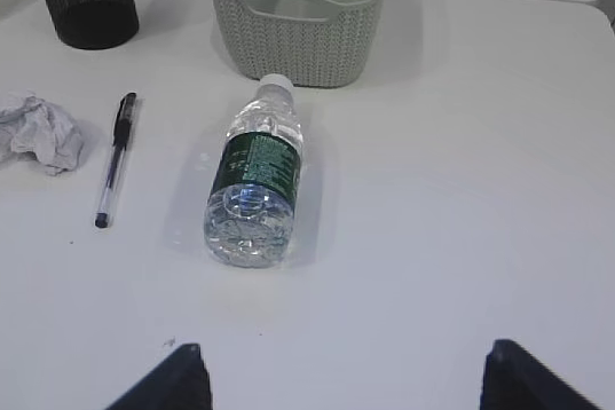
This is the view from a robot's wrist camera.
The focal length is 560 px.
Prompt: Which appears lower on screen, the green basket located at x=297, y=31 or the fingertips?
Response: The fingertips.

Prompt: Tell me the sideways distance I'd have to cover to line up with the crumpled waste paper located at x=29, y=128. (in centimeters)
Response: Left: 23.1 cm.

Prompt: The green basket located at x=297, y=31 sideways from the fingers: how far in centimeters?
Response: Left: 3.1 cm.

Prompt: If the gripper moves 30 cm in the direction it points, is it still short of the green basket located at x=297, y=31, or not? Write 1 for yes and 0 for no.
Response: 1

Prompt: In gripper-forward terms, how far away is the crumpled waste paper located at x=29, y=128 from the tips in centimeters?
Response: 33.2 cm.

